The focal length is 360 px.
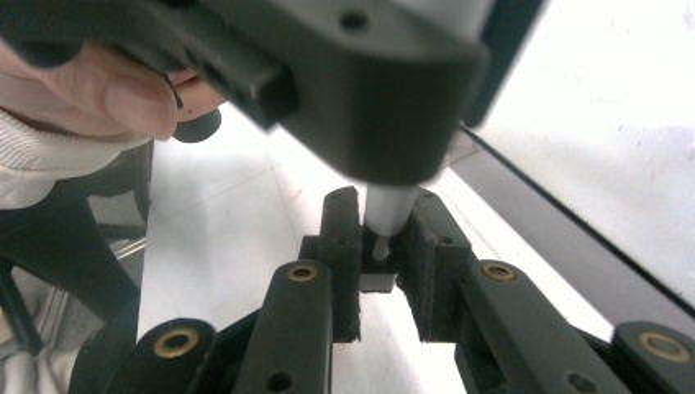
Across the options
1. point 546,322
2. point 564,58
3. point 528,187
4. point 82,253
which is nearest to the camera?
point 546,322

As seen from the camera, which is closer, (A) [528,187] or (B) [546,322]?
(B) [546,322]

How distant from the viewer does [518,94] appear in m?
0.175

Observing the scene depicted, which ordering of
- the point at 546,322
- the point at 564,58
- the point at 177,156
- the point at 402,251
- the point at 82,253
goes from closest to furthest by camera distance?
the point at 546,322 → the point at 402,251 → the point at 564,58 → the point at 177,156 → the point at 82,253

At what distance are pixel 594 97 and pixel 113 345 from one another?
0.403 m

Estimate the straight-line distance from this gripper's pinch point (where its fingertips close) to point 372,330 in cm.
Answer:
8.2

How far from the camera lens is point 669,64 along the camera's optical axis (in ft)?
0.423

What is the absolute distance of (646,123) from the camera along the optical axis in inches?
5.16

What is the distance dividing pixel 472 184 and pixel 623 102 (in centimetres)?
8.4

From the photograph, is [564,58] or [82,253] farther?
[82,253]

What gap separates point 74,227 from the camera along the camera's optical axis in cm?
43.1

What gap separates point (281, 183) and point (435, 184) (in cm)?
11.1

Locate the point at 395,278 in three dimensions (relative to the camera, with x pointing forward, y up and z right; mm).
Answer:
(114, -26, 16)

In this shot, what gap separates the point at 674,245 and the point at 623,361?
0.083 m

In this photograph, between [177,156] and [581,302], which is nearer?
[581,302]

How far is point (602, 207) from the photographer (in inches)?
5.41

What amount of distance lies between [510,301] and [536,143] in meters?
0.116

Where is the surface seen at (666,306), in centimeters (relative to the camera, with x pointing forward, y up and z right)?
(14.1, -4.4, 12.7)

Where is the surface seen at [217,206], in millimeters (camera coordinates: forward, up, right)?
(265, -7, -97)

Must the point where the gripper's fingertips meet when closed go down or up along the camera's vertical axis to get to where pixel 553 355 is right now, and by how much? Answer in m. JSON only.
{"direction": "down", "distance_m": 0.019}

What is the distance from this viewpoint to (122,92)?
0.077 meters

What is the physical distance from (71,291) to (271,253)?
1.373ft

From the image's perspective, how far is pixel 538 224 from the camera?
0.180m

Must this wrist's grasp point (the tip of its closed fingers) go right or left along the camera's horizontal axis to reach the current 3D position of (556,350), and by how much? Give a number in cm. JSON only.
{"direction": "right", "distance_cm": 2.6}

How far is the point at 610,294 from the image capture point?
0.150 m

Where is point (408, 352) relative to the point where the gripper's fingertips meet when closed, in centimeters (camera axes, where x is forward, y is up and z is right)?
(4.7, -6.3, 1.9)

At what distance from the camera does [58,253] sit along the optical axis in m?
0.427
